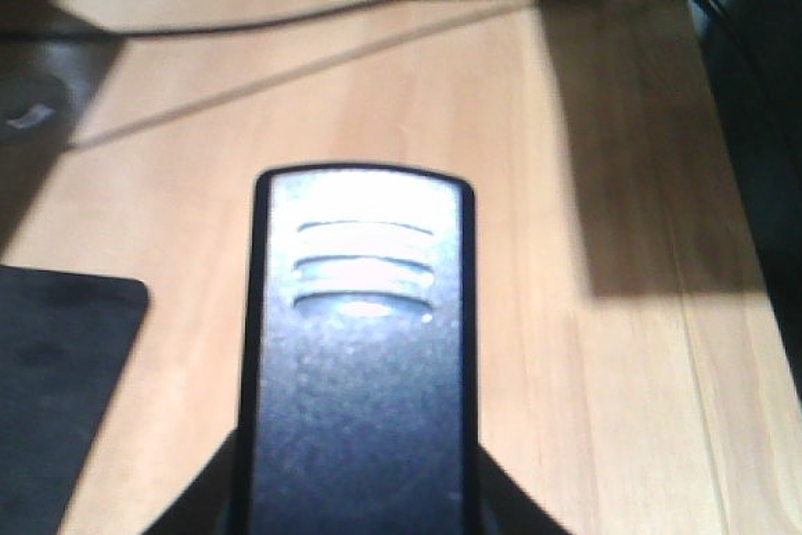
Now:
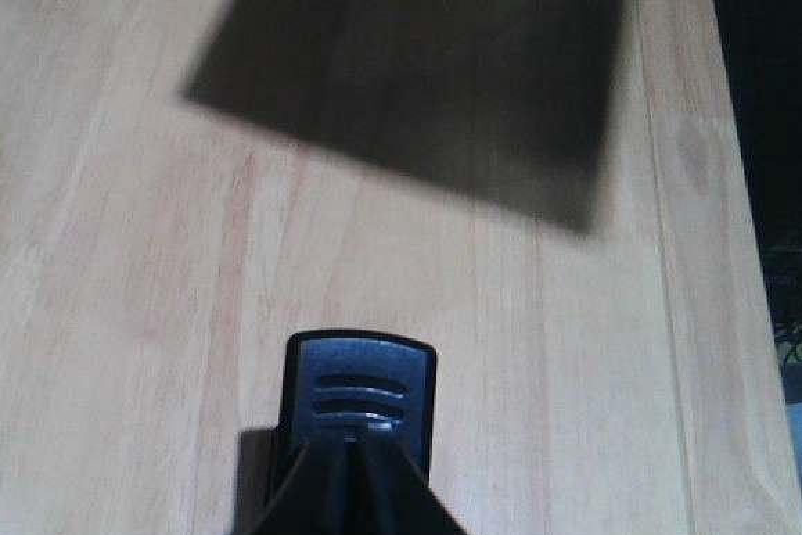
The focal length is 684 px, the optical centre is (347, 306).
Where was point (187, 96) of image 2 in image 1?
hidden
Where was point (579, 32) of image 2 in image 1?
[599, 160]
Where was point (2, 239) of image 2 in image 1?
[158, 361]
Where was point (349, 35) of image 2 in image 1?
hidden
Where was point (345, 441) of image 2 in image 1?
on the gripper
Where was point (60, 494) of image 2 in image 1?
out of view
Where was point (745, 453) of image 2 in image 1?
[777, 498]
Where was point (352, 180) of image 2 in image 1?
hidden
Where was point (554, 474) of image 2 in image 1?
[605, 523]
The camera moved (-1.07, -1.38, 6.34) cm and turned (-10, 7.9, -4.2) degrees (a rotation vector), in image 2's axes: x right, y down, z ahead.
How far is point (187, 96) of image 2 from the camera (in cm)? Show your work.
In image 1: hidden, so can't triangulate
Estimated depth ≈ 27.5 cm
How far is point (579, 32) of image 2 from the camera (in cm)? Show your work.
In image 1: (599, 160)
Lens distortion: small
With the camera's turn undone = (599, 160) rotated by (10, -7.9, 4.2) degrees = (521, 54)
Shift in x = 521 - 579 = -58 px
Pixels from centre = 521 - 347 = 174 px
Depth = (focal length · move right - pixels from centre · move ahead) / shift = (684 · (-1.07) - 174 · 6.34) / (-58) = (-731.88 - 1103.16) / (-58) = -1835.04 / (-58) = 31.6 cm
